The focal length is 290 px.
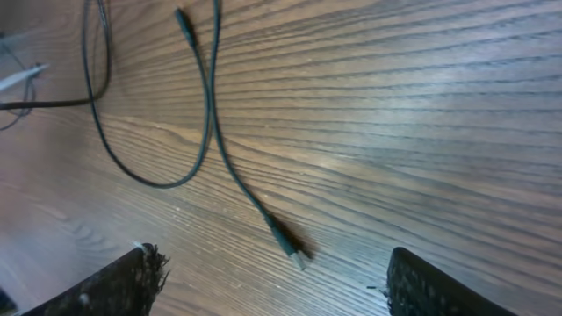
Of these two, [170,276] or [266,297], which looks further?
[170,276]

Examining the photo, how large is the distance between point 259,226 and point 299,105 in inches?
4.16

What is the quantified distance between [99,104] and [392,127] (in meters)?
0.34

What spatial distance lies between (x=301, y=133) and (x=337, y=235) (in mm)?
78

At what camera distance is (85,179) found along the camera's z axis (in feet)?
1.27

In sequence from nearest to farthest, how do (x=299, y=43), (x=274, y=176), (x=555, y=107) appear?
(x=555, y=107)
(x=299, y=43)
(x=274, y=176)

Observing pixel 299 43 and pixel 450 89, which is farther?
pixel 299 43

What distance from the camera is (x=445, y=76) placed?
0.528 ft

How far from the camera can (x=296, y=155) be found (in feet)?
0.71

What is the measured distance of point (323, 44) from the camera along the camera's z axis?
0.20 meters

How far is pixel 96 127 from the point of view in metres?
0.36

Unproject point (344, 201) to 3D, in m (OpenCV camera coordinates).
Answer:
(0.046, 0.031, 0.199)

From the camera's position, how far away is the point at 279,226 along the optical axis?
0.752 ft

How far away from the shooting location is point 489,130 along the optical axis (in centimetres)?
15.3

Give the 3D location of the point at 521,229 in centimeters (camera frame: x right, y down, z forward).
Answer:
(12.9, 3.9, 15.0)

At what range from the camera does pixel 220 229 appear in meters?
0.26

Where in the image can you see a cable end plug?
(294, 254)

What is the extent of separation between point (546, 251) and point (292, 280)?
0.521ft
